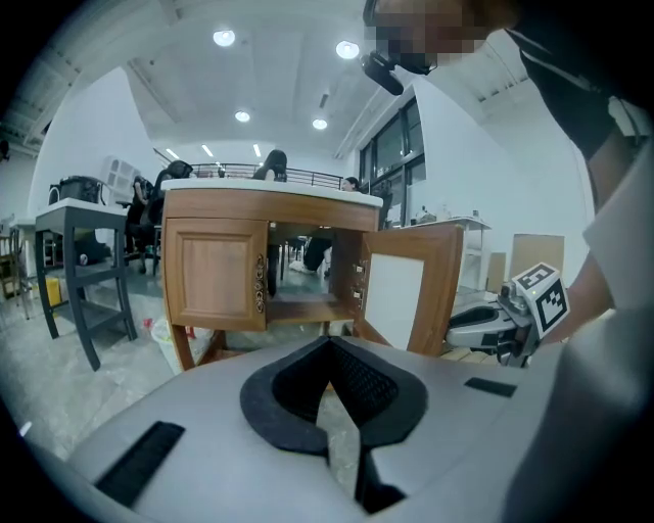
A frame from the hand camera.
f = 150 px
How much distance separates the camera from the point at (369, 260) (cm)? 38.2 centimeters
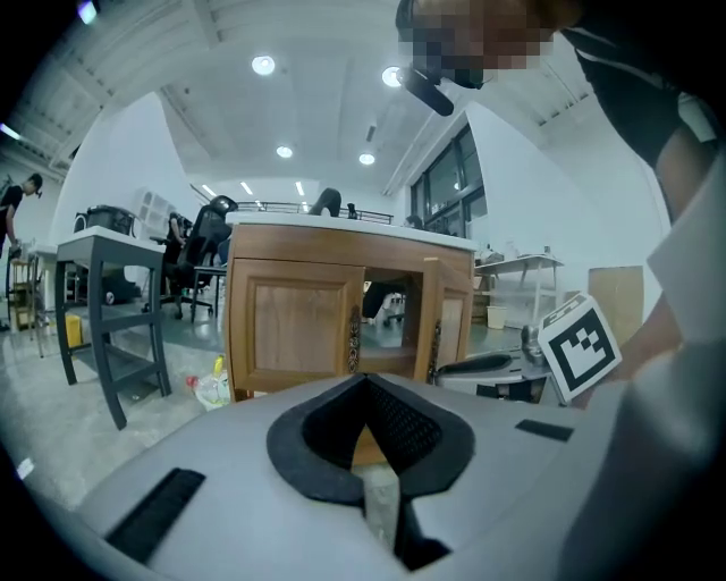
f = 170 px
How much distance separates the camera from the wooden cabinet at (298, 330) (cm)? 32.2 centimeters
